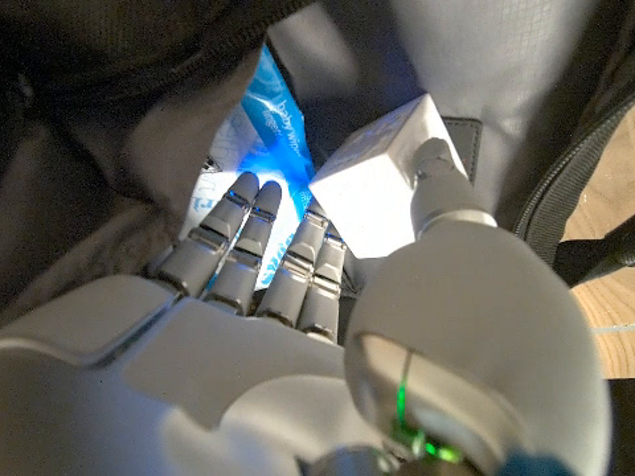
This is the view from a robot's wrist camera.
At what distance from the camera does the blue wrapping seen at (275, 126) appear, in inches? 6.1 inches
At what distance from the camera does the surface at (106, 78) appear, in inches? 3.7 inches
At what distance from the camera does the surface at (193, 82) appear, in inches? 3.7 inches
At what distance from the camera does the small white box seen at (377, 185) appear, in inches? 4.7 inches
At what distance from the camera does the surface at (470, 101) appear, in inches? 5.4 inches
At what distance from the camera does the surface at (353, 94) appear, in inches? 6.1 inches
